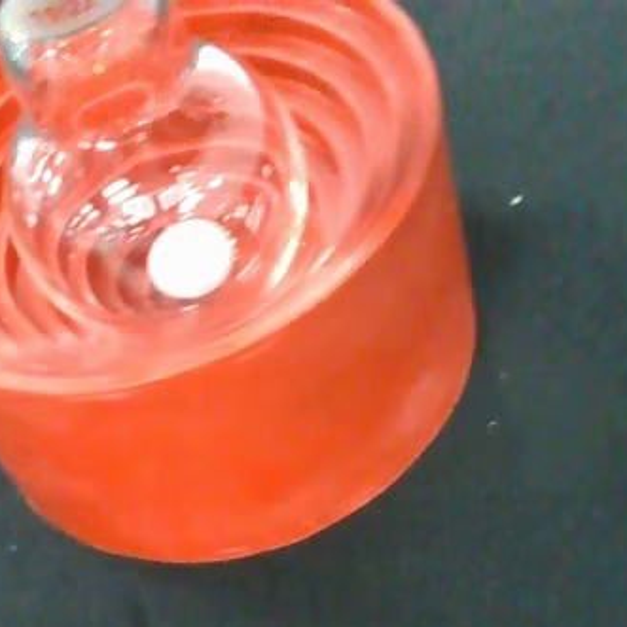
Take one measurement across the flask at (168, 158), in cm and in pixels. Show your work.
Actual size ~ 4.4 cm
Edges: (7, 164), (304, 154)
Size in pixels = sqrt((304 - 7)**2 + (164 - 154)**2) = 297 px
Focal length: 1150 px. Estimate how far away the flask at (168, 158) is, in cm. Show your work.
Depth = focal length * actual size / size in pixels = 1150 * 4.4 / 297 = 17.0 cm
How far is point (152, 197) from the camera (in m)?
0.167
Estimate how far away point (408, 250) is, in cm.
15.5
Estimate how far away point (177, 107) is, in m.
0.165
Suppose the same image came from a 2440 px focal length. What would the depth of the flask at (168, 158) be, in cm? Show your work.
Depth = focal length * actual size / size in pixels = 2440 * 4.4 / 297 = 36.1 cm
